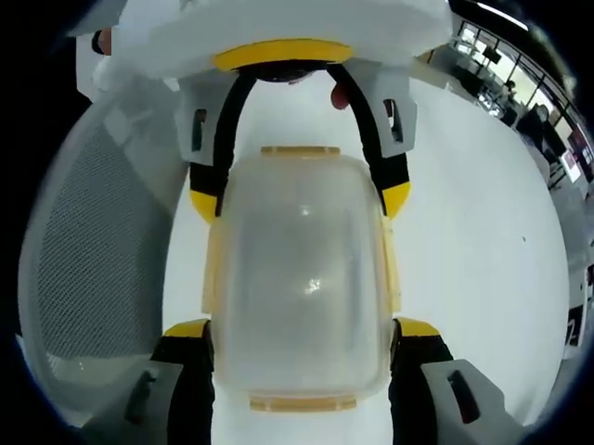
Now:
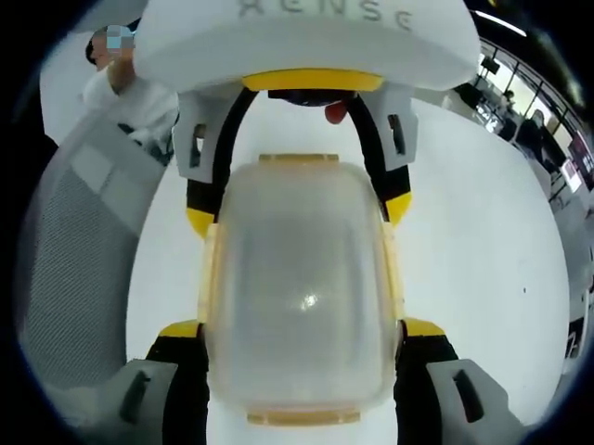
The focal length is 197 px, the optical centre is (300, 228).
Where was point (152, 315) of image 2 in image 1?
[203, 244]
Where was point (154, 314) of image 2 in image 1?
[205, 242]
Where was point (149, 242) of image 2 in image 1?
hidden
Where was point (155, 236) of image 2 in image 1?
hidden
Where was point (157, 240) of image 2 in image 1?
hidden
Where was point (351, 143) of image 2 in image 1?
hidden
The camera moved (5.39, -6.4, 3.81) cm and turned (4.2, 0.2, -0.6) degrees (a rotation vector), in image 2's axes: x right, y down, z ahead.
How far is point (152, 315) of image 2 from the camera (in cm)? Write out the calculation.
In image 1: (203, 244)
Lens distortion: too large to triangulate
Depth ≈ 15.1 cm
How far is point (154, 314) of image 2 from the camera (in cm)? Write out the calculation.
In image 1: (205, 242)
Lens distortion: too large to triangulate
Depth ≈ 15.1 cm
